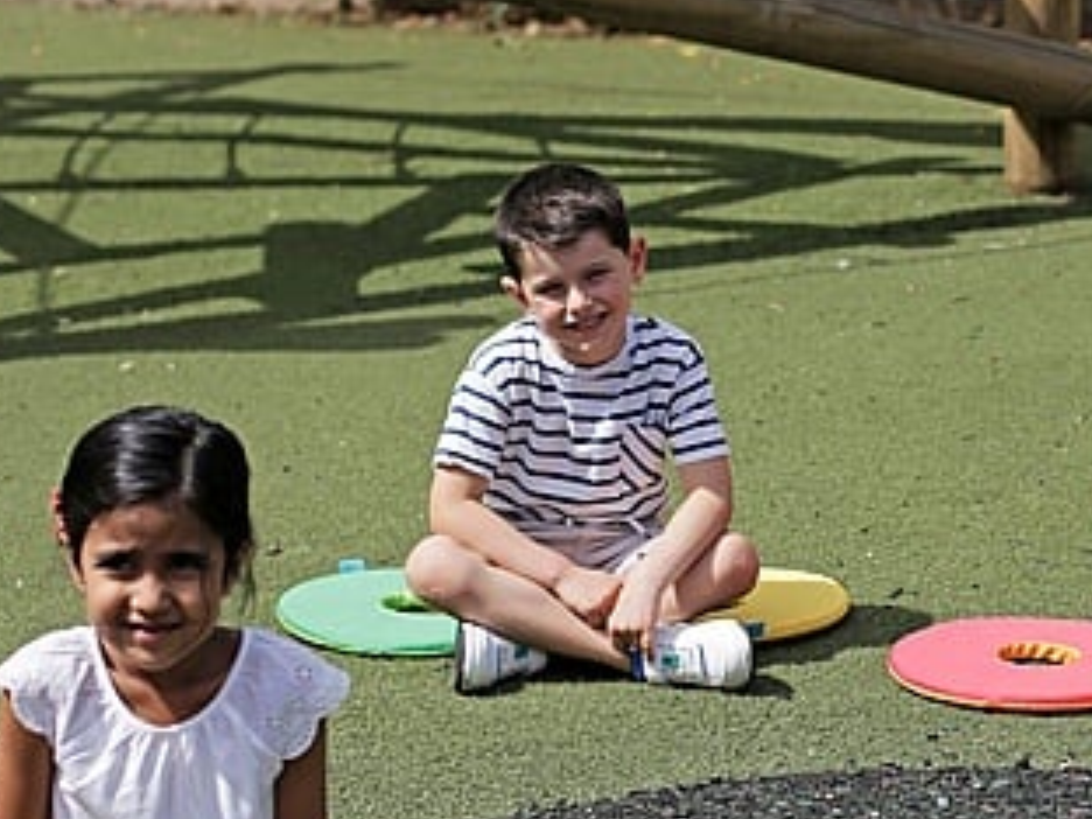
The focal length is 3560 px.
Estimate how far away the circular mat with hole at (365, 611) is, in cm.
631.6
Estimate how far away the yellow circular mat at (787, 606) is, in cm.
637.9
